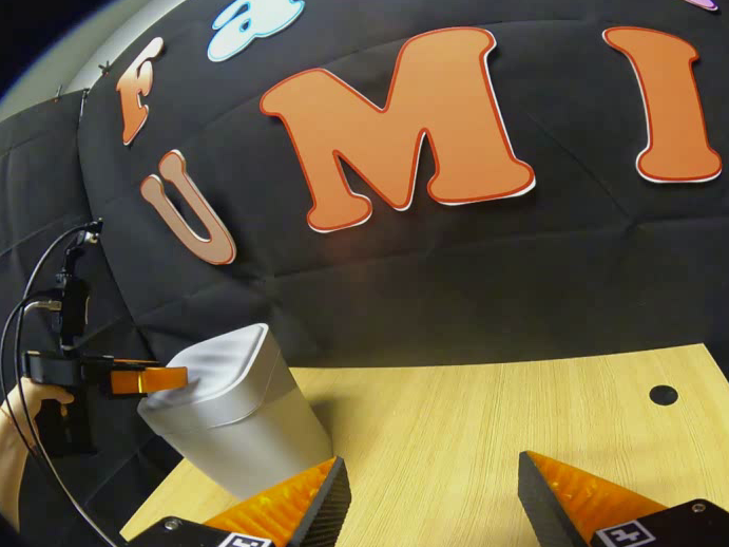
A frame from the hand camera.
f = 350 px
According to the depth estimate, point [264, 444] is 40.1 centimeters from the camera.
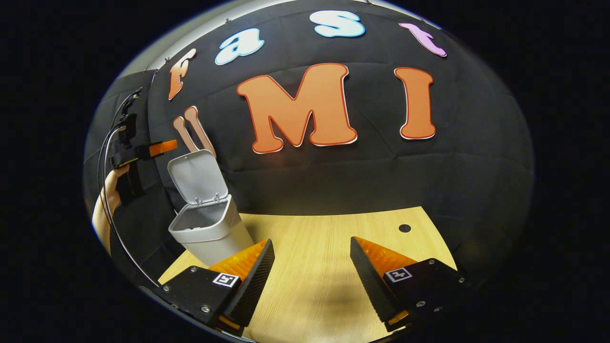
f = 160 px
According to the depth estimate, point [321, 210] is 66.2 centimeters from the camera.
